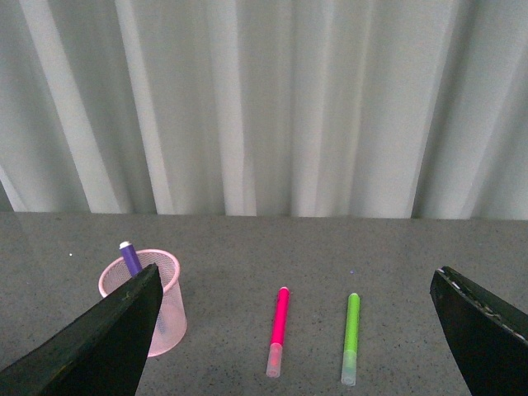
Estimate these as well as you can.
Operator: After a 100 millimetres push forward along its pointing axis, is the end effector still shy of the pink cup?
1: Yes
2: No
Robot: 1
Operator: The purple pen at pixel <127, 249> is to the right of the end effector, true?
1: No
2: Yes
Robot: 1
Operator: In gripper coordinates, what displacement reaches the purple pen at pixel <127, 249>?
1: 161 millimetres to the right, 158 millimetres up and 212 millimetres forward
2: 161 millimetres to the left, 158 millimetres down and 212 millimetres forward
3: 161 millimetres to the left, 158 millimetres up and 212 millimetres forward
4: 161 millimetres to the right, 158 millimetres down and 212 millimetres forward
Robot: 2
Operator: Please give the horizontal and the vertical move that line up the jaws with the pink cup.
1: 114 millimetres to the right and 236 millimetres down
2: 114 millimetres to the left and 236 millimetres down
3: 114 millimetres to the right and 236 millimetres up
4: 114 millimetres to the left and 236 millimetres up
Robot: 2
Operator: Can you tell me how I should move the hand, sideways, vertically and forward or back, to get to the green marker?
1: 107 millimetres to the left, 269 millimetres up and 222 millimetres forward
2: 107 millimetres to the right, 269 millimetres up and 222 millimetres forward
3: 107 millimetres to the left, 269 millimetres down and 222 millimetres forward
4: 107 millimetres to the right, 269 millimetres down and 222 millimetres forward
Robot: 4
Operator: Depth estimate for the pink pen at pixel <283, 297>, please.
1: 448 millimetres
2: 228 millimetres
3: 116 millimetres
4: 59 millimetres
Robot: 1
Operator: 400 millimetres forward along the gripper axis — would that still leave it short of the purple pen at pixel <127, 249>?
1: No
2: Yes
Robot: 1
